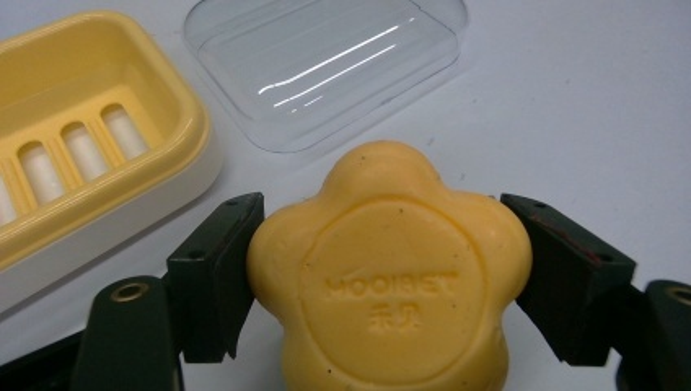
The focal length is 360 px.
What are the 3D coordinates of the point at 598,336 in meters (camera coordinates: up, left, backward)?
(-0.027, -0.048, -0.067)

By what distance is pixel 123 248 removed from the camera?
13.7 centimetres

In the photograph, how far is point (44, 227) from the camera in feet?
0.345

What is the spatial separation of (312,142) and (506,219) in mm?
109

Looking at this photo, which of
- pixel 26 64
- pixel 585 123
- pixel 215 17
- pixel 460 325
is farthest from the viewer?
pixel 215 17

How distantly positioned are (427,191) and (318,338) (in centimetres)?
3.3

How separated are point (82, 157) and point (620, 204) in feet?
0.757

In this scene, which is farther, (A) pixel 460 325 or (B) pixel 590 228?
(B) pixel 590 228

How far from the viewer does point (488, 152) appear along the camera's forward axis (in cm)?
16.2

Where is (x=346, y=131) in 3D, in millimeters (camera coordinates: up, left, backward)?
(30, 0, -166)

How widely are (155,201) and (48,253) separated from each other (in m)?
0.034

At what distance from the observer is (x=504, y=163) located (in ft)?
0.522

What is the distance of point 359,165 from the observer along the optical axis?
67mm

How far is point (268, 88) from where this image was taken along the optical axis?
0.584 ft

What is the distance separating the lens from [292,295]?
63mm

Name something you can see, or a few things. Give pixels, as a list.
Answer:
- yellow soap dish (175, 123)

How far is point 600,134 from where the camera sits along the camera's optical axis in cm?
16.8

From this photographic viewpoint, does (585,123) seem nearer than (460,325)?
No
